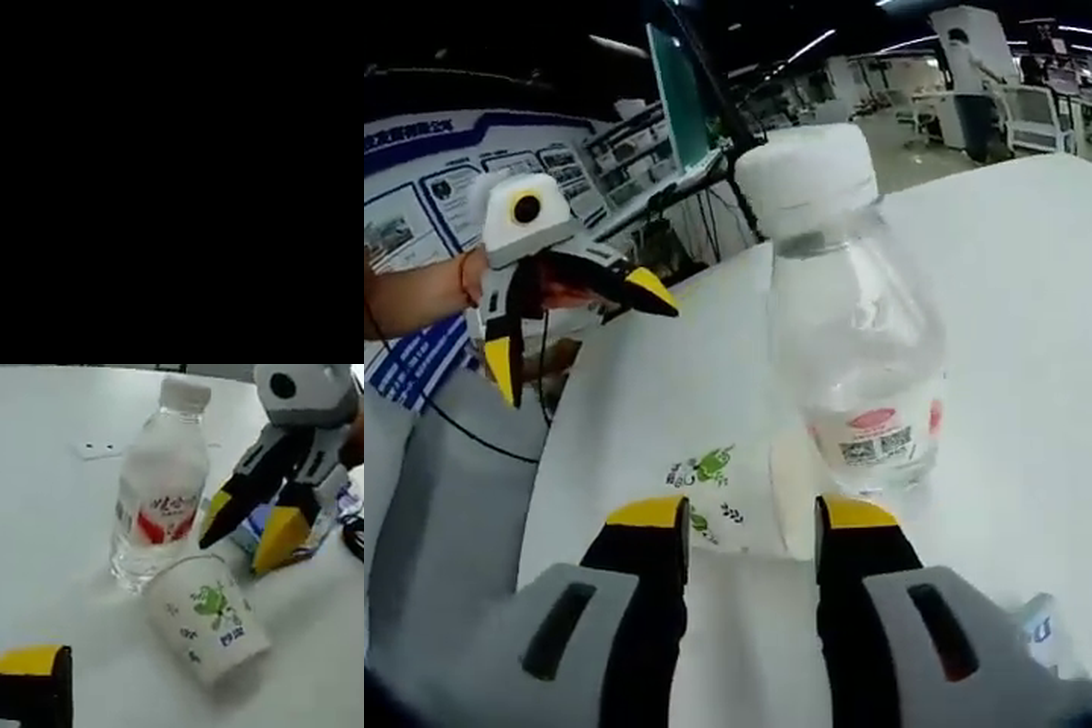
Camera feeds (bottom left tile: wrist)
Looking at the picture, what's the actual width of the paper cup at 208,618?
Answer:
Approximately 6.1 cm.
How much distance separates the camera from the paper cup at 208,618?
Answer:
I'd say 20.1 cm.
